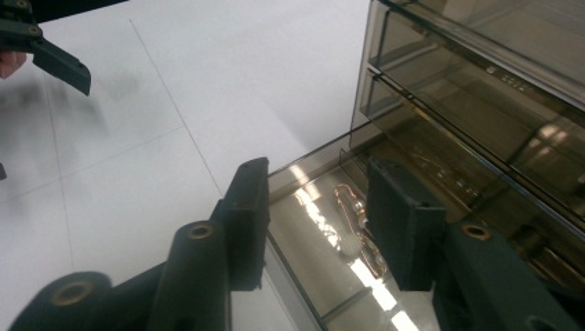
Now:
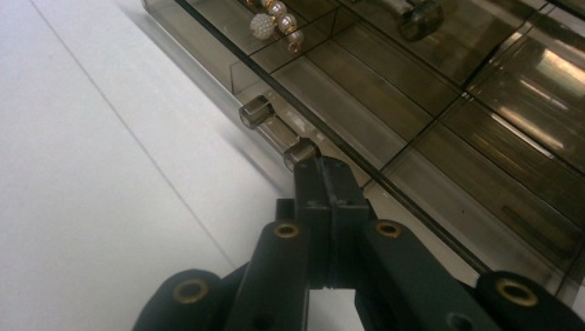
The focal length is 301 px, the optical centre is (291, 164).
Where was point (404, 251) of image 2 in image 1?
on the gripper
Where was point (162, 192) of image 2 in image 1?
out of view
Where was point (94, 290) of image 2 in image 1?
out of view
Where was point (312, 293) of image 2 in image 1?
out of view
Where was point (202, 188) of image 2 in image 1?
out of view
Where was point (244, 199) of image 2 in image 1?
out of view
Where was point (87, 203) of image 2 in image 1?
out of view
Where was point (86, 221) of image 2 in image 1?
out of view
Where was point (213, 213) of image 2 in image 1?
out of view
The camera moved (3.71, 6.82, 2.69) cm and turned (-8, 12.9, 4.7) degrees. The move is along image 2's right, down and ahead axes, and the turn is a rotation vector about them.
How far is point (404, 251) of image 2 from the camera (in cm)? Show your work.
In image 1: it moves with the camera, so can't triangulate
Depth by eye ≈ 6.0 cm
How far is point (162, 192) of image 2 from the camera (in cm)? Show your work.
In image 1: out of view, so can't triangulate
Depth by eye ≈ 11.5 cm
